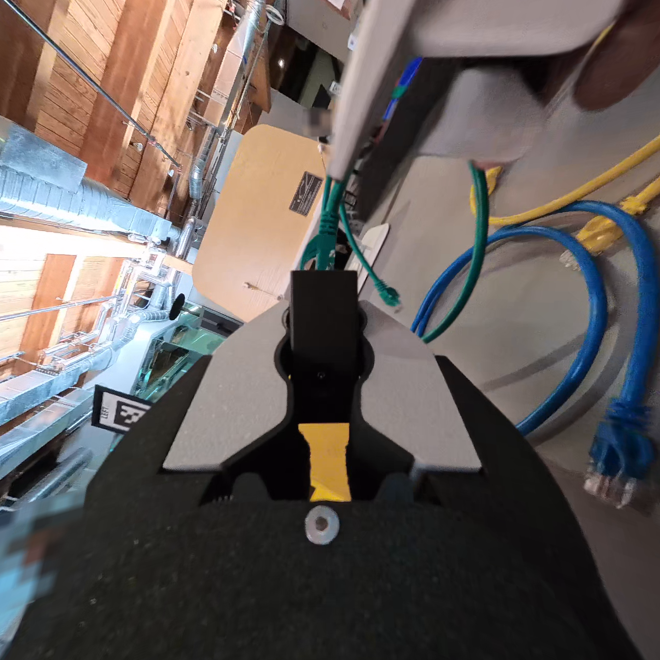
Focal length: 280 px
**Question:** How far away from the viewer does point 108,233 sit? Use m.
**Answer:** 3.696 m

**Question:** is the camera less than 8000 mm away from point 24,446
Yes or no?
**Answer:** yes

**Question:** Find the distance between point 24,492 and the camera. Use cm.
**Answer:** 434.4 cm

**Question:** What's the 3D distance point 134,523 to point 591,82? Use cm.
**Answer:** 19.5 cm

